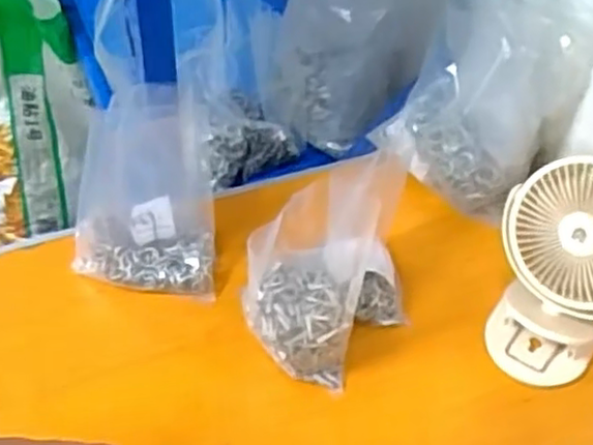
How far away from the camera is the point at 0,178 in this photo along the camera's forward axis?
1455mm

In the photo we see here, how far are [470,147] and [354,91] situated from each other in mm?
241

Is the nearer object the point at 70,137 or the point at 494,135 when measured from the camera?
the point at 494,135

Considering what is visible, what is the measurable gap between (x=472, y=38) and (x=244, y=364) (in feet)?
1.296

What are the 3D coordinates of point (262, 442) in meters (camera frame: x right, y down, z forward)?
(-0.029, 0.189, 0.631)

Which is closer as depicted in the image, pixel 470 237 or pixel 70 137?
pixel 470 237

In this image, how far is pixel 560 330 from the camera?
66.3 cm

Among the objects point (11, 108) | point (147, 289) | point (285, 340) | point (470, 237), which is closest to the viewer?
point (285, 340)

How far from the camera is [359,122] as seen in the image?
0.997 metres

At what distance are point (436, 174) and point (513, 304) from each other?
0.179 meters

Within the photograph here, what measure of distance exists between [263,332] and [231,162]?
0.415 meters

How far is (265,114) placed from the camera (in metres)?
1.039

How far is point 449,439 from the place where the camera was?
62.8 cm

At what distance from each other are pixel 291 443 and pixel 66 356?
216 mm

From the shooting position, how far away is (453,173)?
30.51 inches

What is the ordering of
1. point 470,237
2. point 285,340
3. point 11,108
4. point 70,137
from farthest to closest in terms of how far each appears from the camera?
point 70,137
point 11,108
point 470,237
point 285,340

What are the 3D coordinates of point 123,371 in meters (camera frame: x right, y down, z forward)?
(-0.154, 0.133, 0.660)

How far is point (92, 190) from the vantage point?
0.710 meters

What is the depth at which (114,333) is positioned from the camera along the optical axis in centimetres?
68.0

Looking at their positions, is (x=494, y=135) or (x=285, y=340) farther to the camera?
(x=494, y=135)

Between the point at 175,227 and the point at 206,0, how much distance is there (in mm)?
333

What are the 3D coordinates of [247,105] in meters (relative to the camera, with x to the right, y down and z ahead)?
(-0.068, -0.164, 1.025)

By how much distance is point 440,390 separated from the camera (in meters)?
0.662
